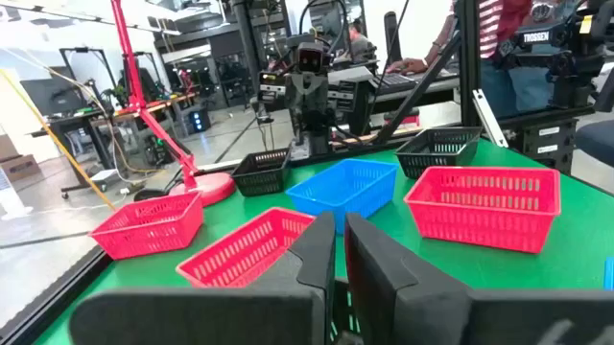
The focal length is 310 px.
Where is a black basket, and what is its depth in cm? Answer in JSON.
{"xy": [442, 140], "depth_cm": 63.7}
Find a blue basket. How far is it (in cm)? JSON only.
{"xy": [340, 183], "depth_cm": 54.5}
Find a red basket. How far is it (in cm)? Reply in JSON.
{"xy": [461, 217], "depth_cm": 34.4}
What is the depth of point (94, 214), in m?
3.075
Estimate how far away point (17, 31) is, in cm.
324.1
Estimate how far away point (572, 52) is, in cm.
67.5
